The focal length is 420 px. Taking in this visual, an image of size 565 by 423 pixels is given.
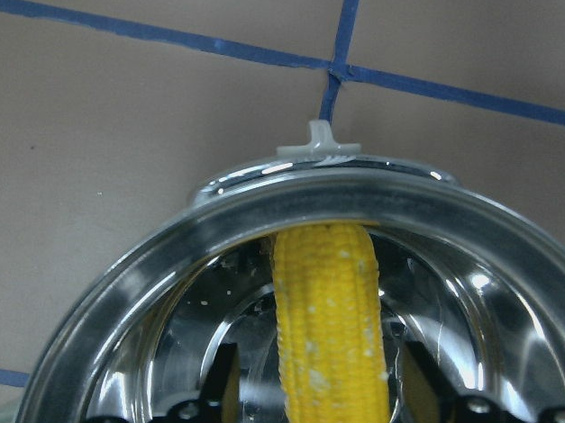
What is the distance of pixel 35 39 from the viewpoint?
26.3 centimetres

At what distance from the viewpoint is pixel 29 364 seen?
0.898 ft

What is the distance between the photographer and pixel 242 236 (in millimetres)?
149

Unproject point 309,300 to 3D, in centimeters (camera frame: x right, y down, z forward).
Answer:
(1.2, 3.8, 18.0)

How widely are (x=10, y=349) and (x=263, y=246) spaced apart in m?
0.19

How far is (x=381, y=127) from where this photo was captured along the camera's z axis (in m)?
0.27

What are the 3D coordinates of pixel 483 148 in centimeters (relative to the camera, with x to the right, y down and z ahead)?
(13.4, -4.2, 27.6)

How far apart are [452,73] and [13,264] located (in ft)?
1.02

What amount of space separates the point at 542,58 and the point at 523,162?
0.229 ft

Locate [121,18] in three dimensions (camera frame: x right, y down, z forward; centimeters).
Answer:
(-10.2, -12.2, 26.4)

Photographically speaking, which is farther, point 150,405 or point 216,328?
point 216,328

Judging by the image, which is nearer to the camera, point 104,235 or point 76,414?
point 76,414

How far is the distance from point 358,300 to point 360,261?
17mm

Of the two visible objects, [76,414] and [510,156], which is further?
[510,156]

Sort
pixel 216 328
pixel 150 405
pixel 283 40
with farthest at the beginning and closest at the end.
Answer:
pixel 283 40
pixel 216 328
pixel 150 405

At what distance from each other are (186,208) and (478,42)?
22.0 centimetres

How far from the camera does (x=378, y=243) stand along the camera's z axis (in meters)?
0.21

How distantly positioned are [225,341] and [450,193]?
14.2 centimetres

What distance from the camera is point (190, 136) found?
26.9cm

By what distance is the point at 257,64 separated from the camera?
0.27m

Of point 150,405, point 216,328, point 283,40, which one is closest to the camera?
point 150,405

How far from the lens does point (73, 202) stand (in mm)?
269

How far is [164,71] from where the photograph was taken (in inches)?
10.49
